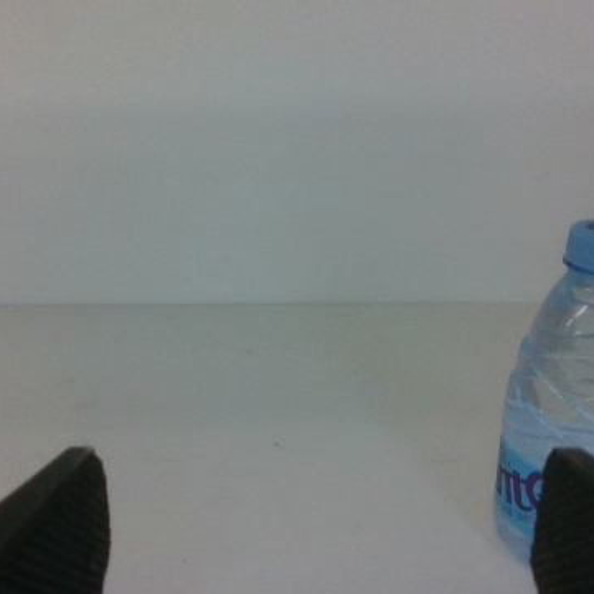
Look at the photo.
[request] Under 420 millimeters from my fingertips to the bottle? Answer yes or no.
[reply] yes
